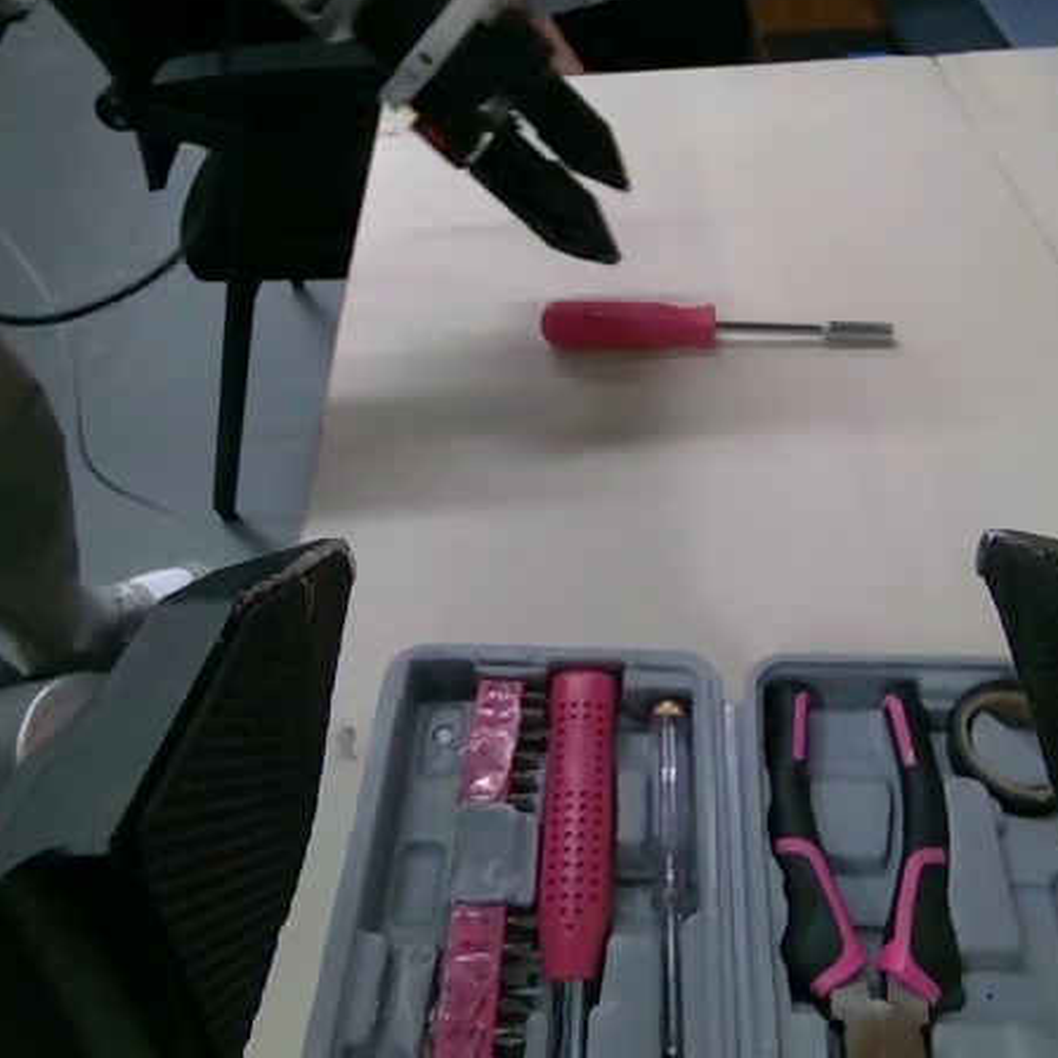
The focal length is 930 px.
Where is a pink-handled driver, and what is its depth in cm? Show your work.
Pixel: (577, 834)
Edge pixels: (543, 861), (613, 864)
Size in pixels = √((613 - 543)² + (864 - 861)²) = 70 px
Real size ≈ 2.2 cm
Distance from the camera = focal length · real size / size in pixels = 930 · 2.2 / 70 = 29.2 cm
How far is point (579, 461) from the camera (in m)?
0.42
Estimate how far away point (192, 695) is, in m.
0.07
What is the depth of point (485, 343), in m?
0.48
